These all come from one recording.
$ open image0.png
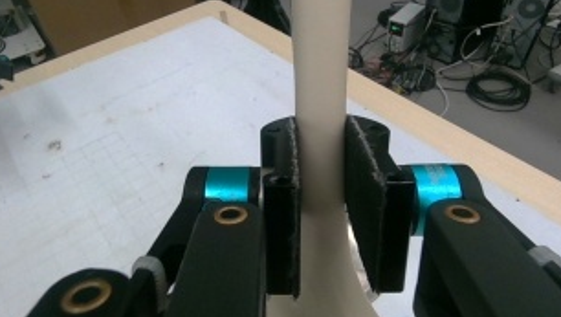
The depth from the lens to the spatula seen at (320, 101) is 3.9 inches.
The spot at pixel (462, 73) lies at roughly 65.5 inches from the camera.
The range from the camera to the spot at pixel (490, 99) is 59.5 inches.
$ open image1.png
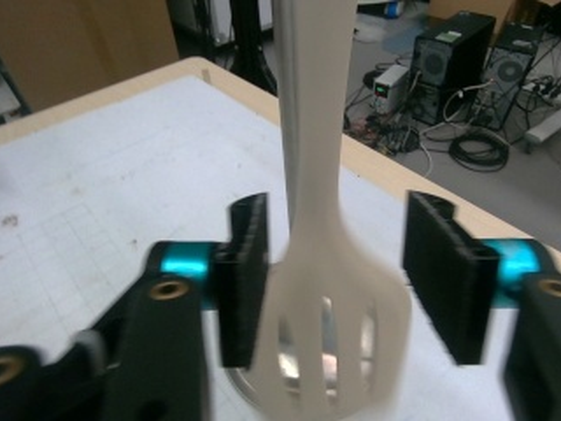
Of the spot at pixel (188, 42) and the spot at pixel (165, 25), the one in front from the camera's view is the spot at pixel (165, 25).
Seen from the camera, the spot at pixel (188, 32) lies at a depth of 92.9 inches.
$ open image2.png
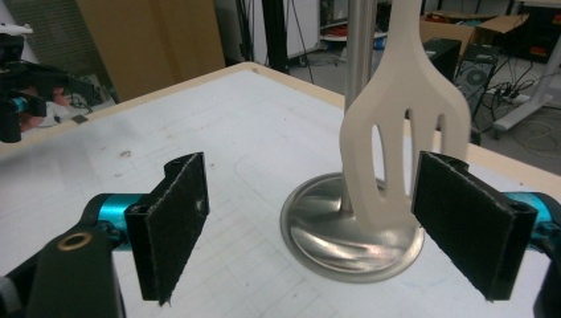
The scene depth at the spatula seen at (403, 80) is 5.9 inches.
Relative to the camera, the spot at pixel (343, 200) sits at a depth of 11.8 inches.
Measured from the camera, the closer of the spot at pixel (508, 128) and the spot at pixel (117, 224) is the spot at pixel (117, 224).
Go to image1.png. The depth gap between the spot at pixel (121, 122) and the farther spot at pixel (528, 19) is 59.8 inches.
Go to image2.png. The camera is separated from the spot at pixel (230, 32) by 92.4 inches.
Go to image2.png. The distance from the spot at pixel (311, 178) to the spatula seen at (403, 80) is 8.9 inches.
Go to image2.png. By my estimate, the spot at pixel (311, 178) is 14.4 inches from the camera.
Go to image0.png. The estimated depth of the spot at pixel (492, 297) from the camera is 2.0 inches.
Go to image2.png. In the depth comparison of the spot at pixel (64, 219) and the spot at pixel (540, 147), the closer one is the spot at pixel (64, 219).
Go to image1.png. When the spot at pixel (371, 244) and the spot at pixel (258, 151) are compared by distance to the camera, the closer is the spot at pixel (371, 244).
